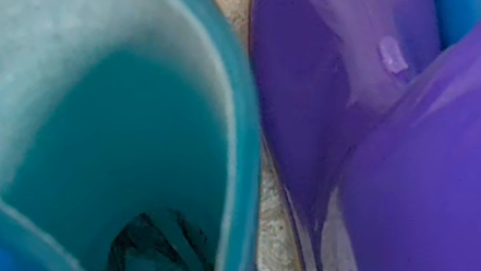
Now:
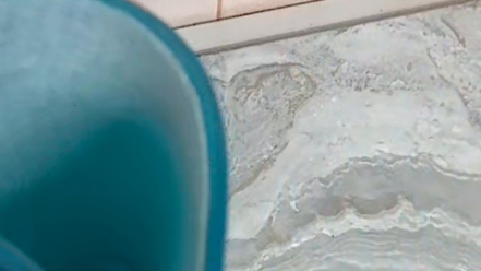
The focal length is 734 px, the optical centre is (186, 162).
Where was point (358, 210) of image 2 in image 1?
out of view
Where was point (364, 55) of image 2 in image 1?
out of view
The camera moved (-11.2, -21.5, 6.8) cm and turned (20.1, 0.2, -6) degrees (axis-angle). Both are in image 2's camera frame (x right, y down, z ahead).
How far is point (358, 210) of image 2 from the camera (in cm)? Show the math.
Same point in image 1: out of view, so can't triangulate
Depth by eye ≈ 41.9 cm
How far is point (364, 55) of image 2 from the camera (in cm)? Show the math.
Same point in image 1: out of view, so can't triangulate
Depth by eye ≈ 46.5 cm
